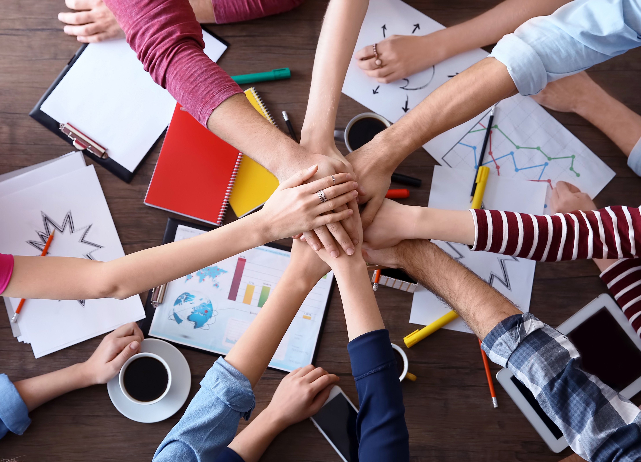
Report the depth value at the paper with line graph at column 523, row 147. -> 38.7 inches
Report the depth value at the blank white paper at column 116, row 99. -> 38.0 inches
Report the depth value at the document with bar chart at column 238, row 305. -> 37.1 inches
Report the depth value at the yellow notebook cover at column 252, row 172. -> 37.6 inches
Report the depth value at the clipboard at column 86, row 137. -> 37.3 inches
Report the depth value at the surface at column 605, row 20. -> 33.4 inches
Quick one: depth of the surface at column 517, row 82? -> 34.3 inches
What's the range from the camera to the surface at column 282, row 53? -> 38.9 inches
